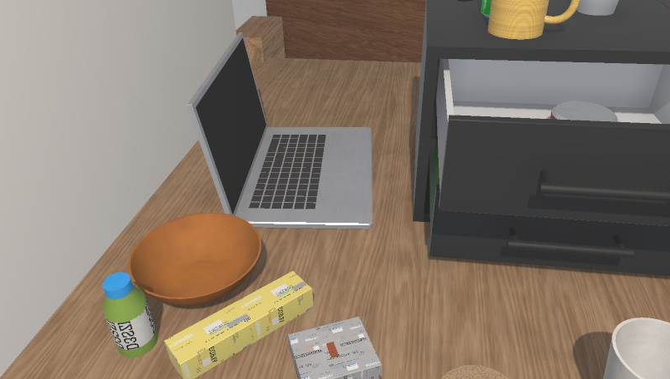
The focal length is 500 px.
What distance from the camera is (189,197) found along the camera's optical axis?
890 millimetres

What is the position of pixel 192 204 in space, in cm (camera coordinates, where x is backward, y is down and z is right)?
(-87.1, 2.7, -24.7)

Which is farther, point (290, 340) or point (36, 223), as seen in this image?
point (36, 223)

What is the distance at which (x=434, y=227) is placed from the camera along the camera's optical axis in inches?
27.19

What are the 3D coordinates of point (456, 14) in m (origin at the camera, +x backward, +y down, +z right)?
(-0.783, -0.273, 0.189)

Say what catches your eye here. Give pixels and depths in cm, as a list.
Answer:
- laptop (279, 157): 97.5 cm
- box (238, 326): 59.8 cm
- bowl (195, 258): 74.6 cm
- bottle (128, 316): 57.1 cm

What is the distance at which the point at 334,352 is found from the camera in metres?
0.573

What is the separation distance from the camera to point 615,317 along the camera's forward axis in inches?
25.32

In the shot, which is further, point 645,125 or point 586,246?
point 586,246

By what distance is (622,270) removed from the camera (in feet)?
2.244

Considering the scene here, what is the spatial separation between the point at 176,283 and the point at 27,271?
23.6 cm

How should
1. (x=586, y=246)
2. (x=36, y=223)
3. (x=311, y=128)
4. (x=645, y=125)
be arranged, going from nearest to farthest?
(x=645, y=125) < (x=586, y=246) < (x=36, y=223) < (x=311, y=128)

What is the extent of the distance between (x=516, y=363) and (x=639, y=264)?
0.773 ft

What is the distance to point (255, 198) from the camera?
0.861 meters

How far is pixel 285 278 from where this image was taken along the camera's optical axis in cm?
66.4

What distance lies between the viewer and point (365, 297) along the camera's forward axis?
2.236 feet

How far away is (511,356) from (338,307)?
0.219 meters

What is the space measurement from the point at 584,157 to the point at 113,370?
22.77 inches
